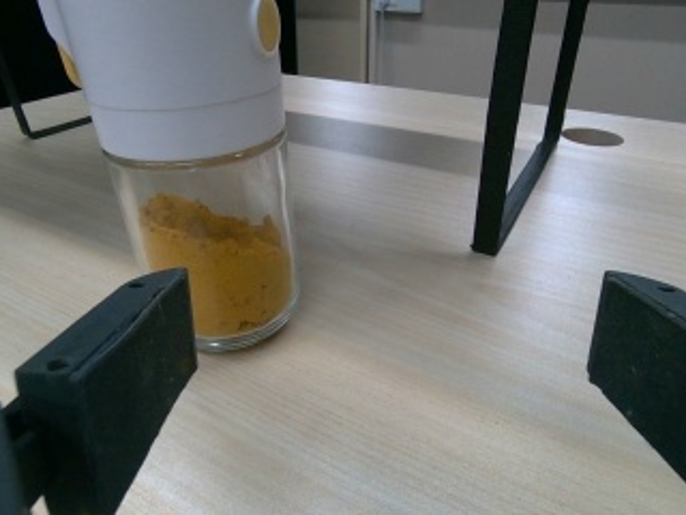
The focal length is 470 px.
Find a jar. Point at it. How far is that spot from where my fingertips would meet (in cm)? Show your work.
Where the fingertips would meet: at (383, 293), depth ≈ 11.2 cm
Jar: at (206, 207), depth ≈ 16.5 cm
Ahead = object depth − fingertip depth = 16.5 − 11.2 = 5.3 cm
Right of the fingertips ≈ -5.9 cm
Down from the fingertips ≈ -2.7 cm
Straight-line distance = √(ahead² + right² + down²) = √(5.3² + (-5.9)² + (-2.7)²) = 8.4 cm
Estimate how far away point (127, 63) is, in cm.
14.1
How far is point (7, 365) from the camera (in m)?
0.193
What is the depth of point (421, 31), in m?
1.490
